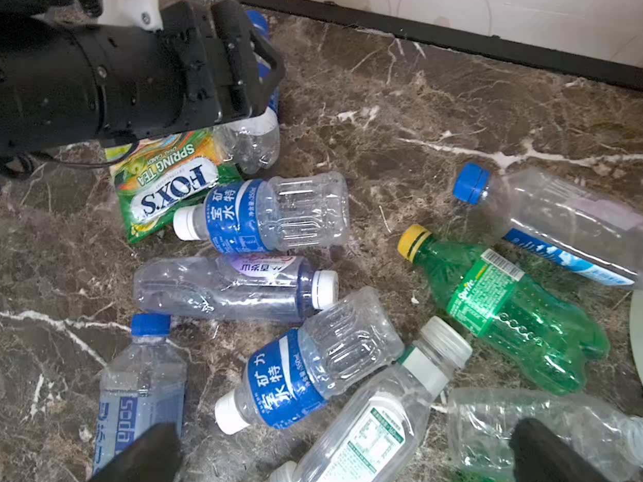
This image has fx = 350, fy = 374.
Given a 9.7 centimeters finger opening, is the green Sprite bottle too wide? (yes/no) no
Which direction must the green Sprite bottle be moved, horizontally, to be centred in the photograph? left
